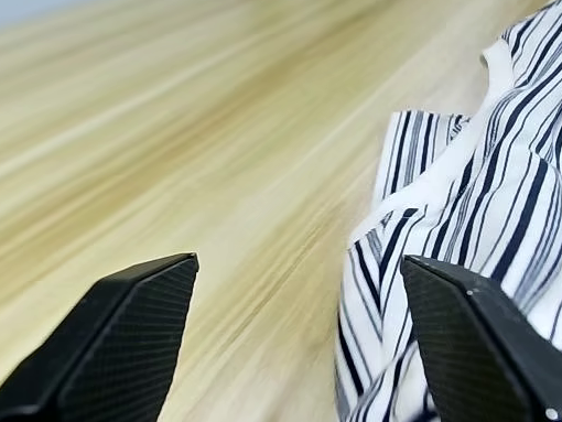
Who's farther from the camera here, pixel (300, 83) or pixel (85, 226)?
That's pixel (300, 83).
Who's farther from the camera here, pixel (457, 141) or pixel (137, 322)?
That's pixel (457, 141).
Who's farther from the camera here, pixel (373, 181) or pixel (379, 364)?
That's pixel (373, 181).
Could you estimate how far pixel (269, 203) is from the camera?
It's roughly 21.3 cm from the lens.
